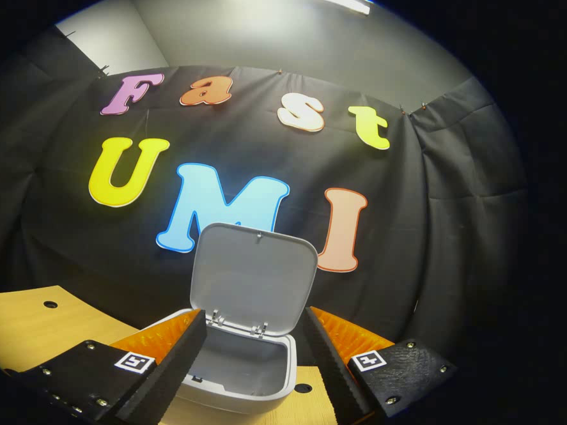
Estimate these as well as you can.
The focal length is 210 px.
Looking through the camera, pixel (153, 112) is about 59.8 centimeters away.
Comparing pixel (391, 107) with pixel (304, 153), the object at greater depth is pixel (391, 107).
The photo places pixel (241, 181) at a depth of 61.1 centimeters.
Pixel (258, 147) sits 64.9 centimeters from the camera.
